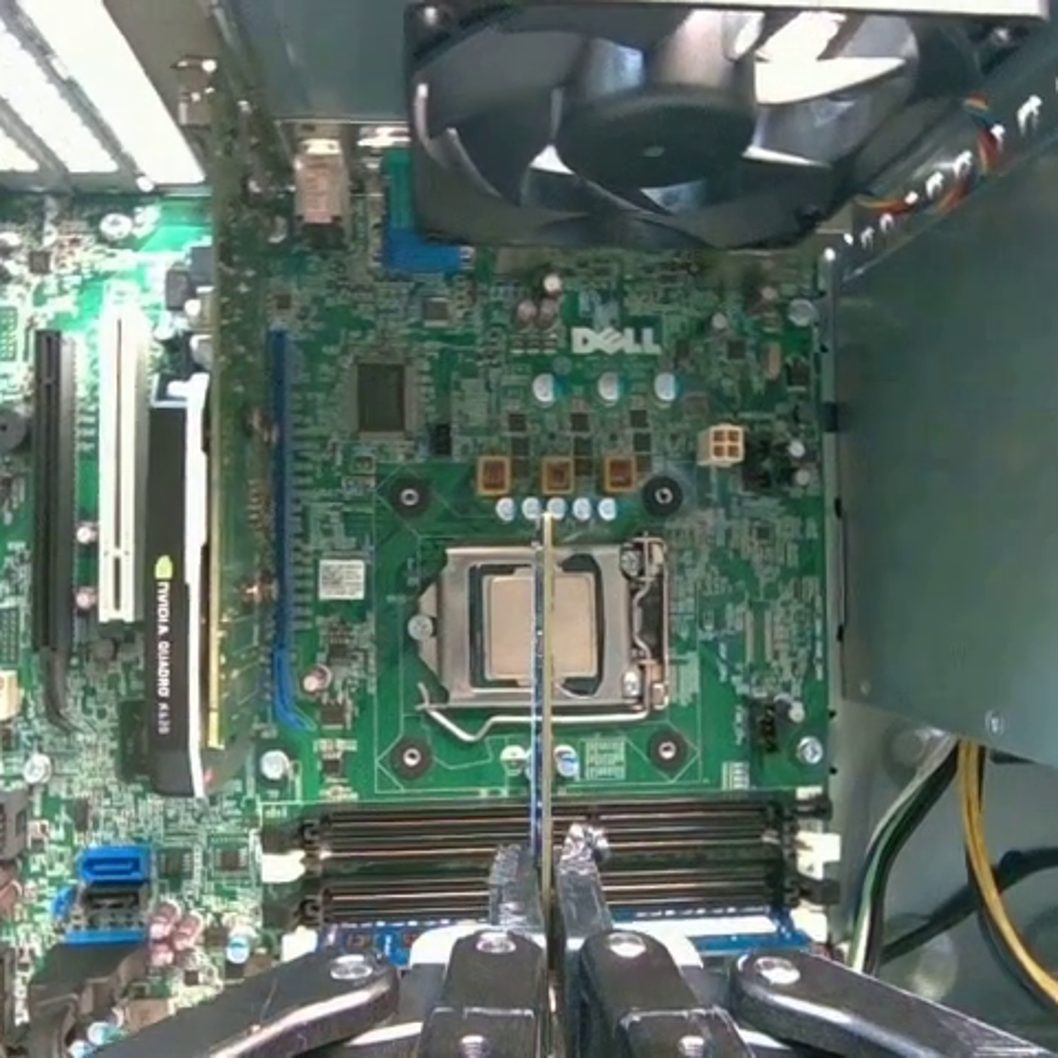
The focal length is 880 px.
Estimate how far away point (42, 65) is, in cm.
18.7
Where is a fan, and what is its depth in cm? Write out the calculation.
Position in the image: (655, 126)
Endpoints: (412, 120), (921, 133)
Apparent size = √((921 − 412)² + (133 − 120)²) = 509 px
Physical size ≈ 9.3 cm
Distance from the camera = focal length × physical size / apparent size = 880 × 9.3 / 509 = 16.1 cm
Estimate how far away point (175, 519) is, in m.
0.181
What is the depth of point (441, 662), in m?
0.251
